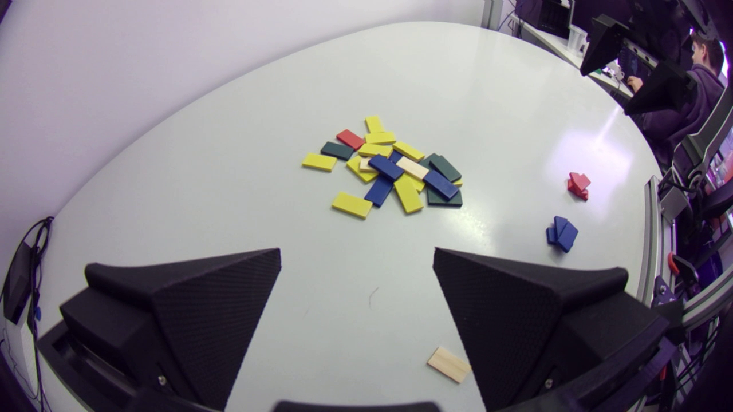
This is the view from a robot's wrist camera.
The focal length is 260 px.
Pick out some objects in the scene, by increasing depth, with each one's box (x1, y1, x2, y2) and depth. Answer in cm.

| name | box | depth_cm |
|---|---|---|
| dark blue block | [557, 222, 578, 253] | 23.0 |
| yellow block | [332, 192, 373, 219] | 29.1 |
| dark green block | [426, 187, 463, 208] | 29.5 |
| yellow block | [394, 173, 424, 214] | 29.7 |
| dark blue block | [423, 170, 459, 200] | 30.4 |
| dark blue block | [364, 175, 393, 207] | 30.8 |
| dark blue block | [369, 154, 404, 181] | 31.2 |
| dark green block | [429, 156, 462, 182] | 32.0 |
| yellow block | [346, 156, 379, 183] | 33.3 |
| yellow block | [393, 141, 424, 162] | 33.9 |
| yellow block | [302, 153, 337, 172] | 33.9 |
| yellow block | [358, 144, 392, 157] | 34.3 |
| dark green block | [320, 142, 354, 161] | 34.8 |
| yellow block | [365, 132, 396, 144] | 36.3 |
| red block | [336, 129, 365, 150] | 36.7 |
| yellow block | [365, 116, 384, 133] | 38.2 |

